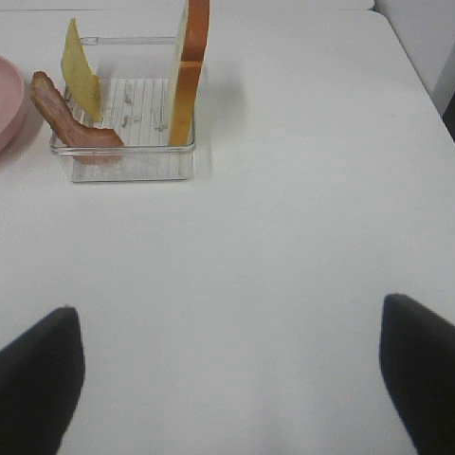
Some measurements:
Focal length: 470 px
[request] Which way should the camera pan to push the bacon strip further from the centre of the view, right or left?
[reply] right
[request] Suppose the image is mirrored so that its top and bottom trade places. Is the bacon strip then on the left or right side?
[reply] left
